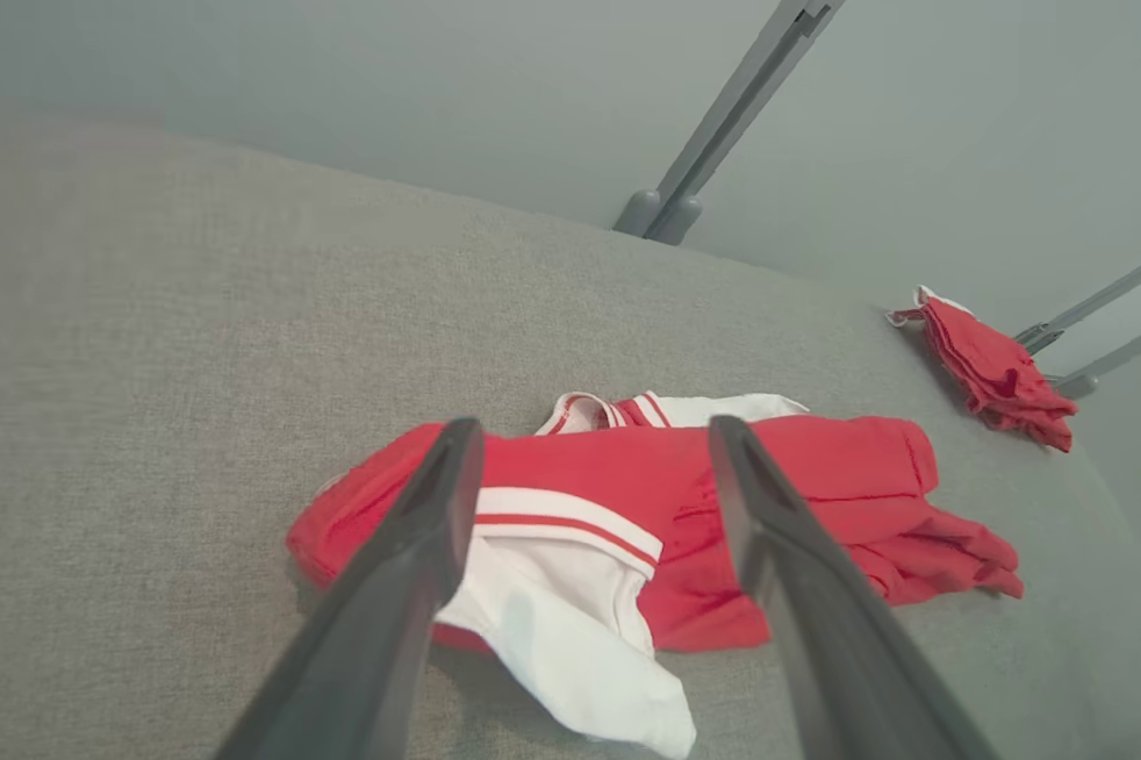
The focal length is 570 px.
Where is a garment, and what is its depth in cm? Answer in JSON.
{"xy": [1014, 402], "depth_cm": 48.2}
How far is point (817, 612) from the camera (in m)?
0.066
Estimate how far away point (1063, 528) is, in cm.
49.7
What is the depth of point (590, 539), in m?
0.219
